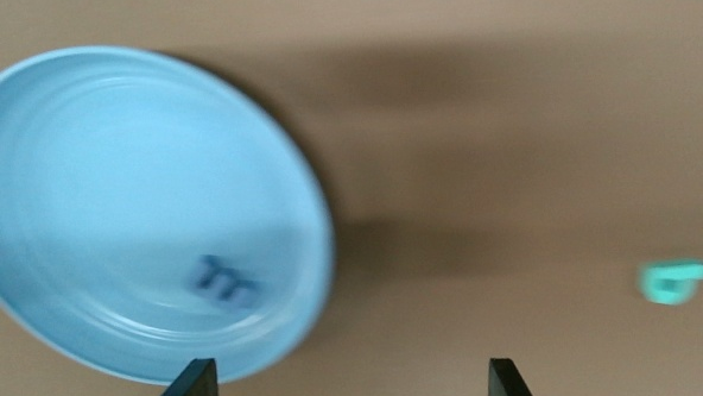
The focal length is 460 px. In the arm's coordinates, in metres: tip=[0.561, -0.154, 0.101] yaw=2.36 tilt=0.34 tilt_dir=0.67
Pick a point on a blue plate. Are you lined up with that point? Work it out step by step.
Blue plate: pixel (107, 177)
Going straight down, the gripper lands at: (372, 228)
Offset right in the picture ≈ -0.143 m
Offset up in the picture ≈ 0.033 m
Picture right, in the arm's axes = (cos(yaw), sin(yaw)) = (cos(2.36), sin(2.36)) = (-0.710, 0.704)
Picture up, in the arm's axes = (-sin(yaw), cos(yaw)) = (-0.704, -0.710)
Move = offset right × picture right + offset up × picture up = -0.143 × (-0.710, 0.704) + 0.033 × (-0.704, -0.710) = (0.078, -0.124) m
Goal = tip + move = (0.561, -0.154) + (0.078, -0.124) = (0.639, -0.278) m
Distance to move = √(0.078² + (-0.124)²) = 0.146 m
Lined up (within 0.02 m)? 0.146 ≥ 0.02, so no
